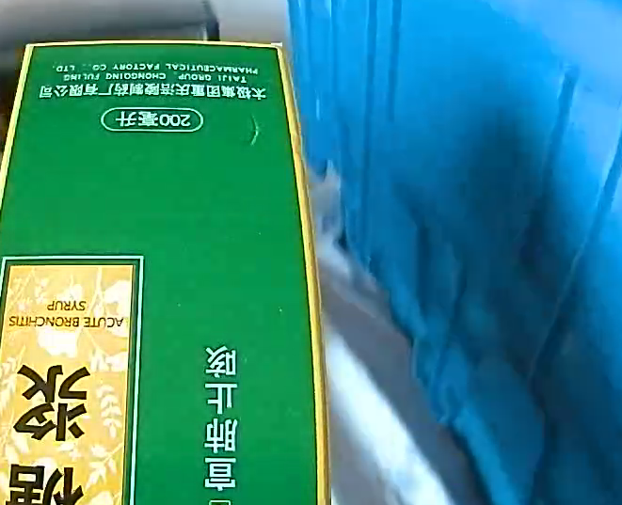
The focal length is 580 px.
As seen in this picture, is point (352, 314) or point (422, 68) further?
point (352, 314)

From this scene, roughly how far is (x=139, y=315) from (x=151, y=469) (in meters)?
0.023

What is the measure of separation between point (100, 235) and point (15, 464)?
0.124 feet

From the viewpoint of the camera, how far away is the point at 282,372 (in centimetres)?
8.4

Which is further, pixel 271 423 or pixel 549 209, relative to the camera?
pixel 549 209

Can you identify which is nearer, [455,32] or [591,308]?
[591,308]

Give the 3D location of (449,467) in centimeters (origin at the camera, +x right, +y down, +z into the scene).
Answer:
(8.3, 11.5, 30.6)

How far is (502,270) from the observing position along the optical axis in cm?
22.3

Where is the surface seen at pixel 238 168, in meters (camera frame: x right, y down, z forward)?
(-0.012, -0.014, 0.098)

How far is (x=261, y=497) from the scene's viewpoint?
75 millimetres

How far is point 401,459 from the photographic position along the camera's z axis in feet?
1.033

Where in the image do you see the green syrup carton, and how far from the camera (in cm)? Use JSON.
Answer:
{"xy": [151, 438], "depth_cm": 7.5}

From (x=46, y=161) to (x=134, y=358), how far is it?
3.9 centimetres

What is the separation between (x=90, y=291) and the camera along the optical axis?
0.083 meters

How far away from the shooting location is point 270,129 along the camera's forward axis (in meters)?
0.104

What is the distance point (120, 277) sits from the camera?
8.5 centimetres

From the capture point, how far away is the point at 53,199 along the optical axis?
0.290ft
